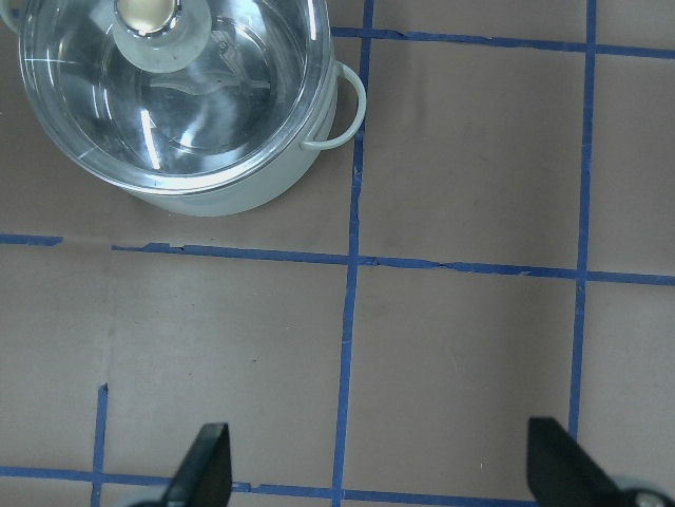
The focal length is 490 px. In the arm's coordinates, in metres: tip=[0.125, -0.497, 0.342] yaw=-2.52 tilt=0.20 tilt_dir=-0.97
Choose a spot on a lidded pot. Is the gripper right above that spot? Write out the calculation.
Lidded pot: at (211, 196)
Where the gripper would land: (352, 340)
Error right in the image ≈ -0.113 m
Error up in the image ≈ 0.128 m
Image right, in the arm's axes = (cos(yaw), sin(yaw)) = (cos(-2.52), sin(-2.52)) = (-0.813, -0.582)
Image up, in the arm's axes = (-sin(yaw), cos(yaw)) = (0.582, -0.813)
Move = error right × image right + error up × image up = -0.113 × (-0.813, -0.582) + 0.128 × (0.582, -0.813) = (0.166, -0.038) m
Goal = tip + move = (0.125, -0.497) + (0.166, -0.038) = (0.291, -0.535) m
Distance to move = √(0.166² + (-0.038)²) = 0.170 m
Lined up (within 0.02 m)? 0.170 ≥ 0.02, so no
